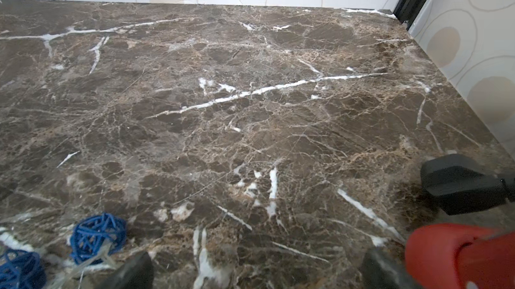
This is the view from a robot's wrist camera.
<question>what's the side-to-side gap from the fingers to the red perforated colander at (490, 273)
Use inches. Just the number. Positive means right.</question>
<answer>+4.1</answer>
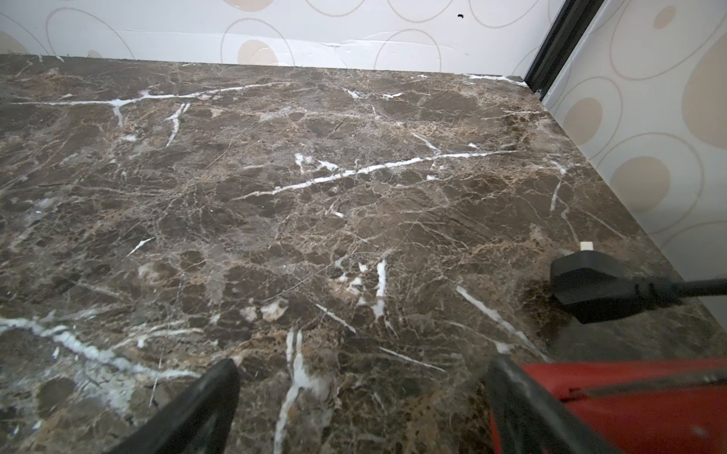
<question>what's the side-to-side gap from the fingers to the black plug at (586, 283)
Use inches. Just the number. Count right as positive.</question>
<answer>+5.4</answer>
